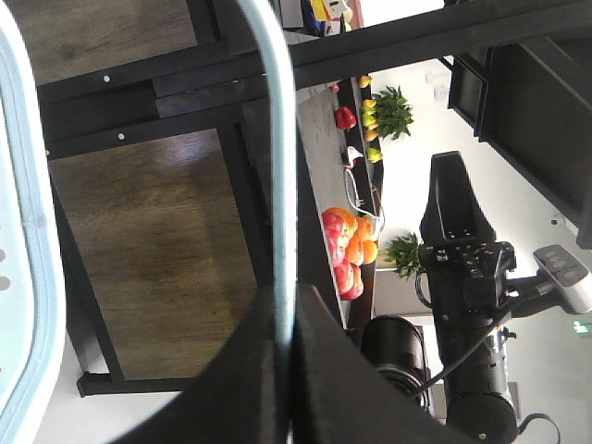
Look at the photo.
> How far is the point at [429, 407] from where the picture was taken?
That's 411mm.
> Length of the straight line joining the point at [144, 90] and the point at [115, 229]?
~334mm
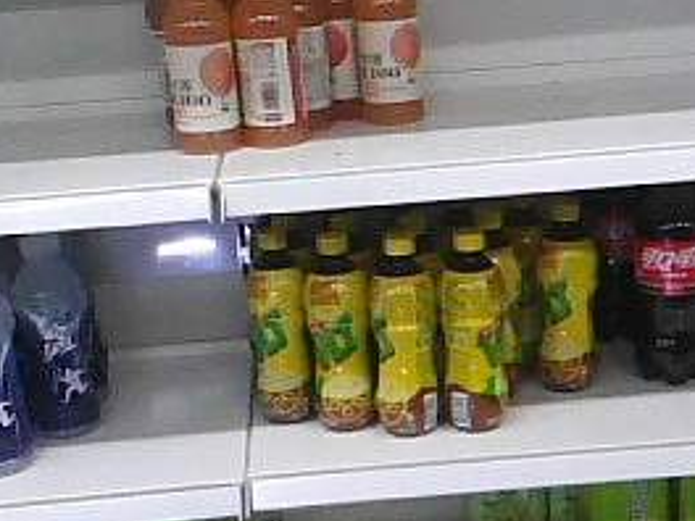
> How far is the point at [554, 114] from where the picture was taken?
That's 1311mm.
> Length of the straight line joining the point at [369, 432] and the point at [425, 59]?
~434mm
